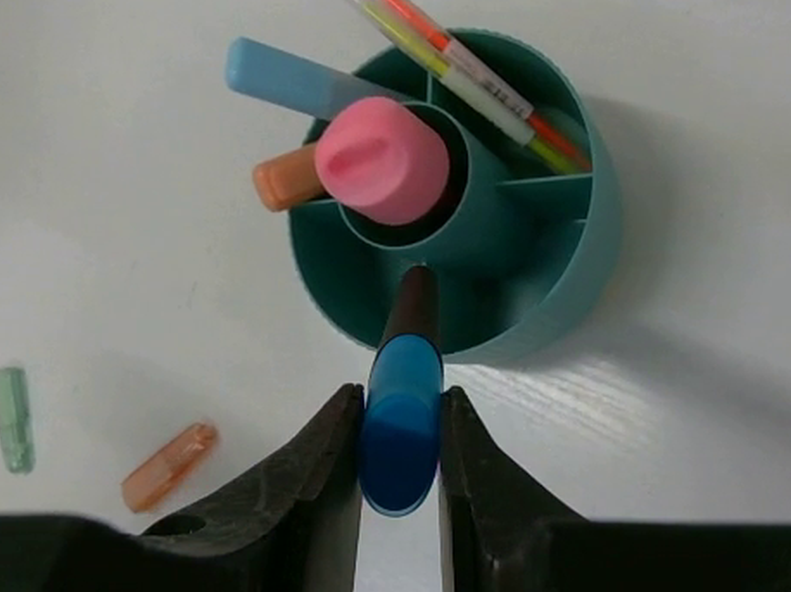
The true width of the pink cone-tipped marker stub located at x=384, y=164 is 4.8 cm.
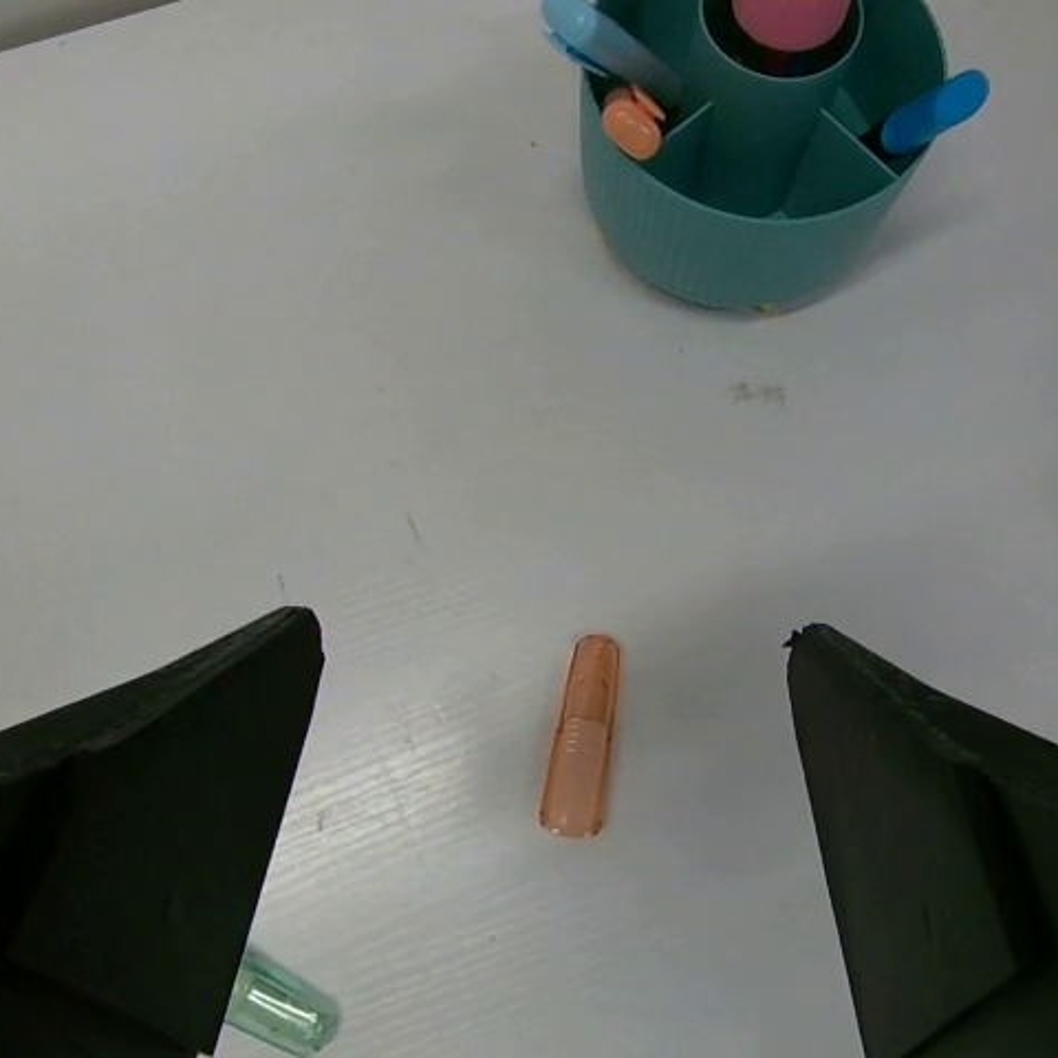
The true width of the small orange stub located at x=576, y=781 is 2.4 cm.
